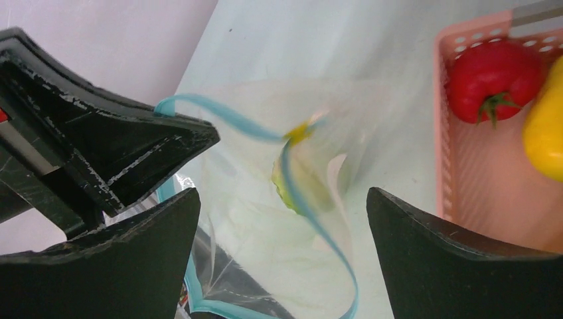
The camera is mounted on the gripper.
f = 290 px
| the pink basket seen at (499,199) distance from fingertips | 11 inches. |
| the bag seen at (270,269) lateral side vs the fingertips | Left. |
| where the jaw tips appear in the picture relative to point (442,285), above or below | Above. |
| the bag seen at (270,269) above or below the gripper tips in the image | Below. |
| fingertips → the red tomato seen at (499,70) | 10 inches. |
